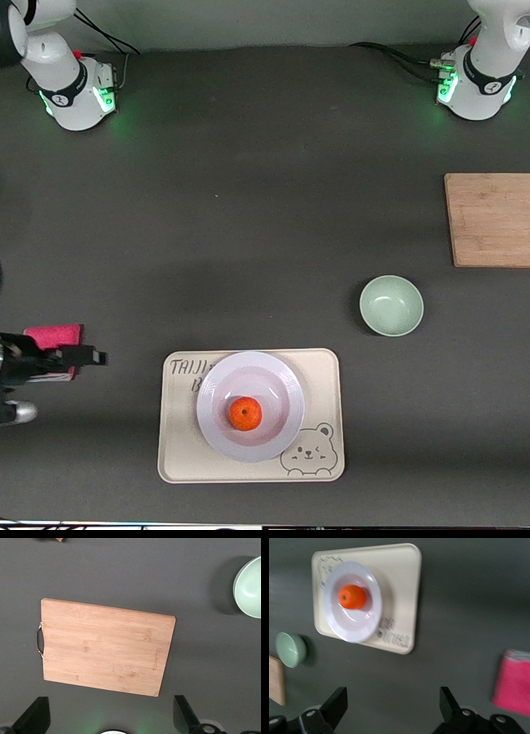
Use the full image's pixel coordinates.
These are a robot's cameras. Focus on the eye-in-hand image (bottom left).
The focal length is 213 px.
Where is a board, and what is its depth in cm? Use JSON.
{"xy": [104, 649], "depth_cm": 55.5}
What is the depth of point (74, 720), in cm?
67.0
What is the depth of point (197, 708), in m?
0.621
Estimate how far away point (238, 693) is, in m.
0.593
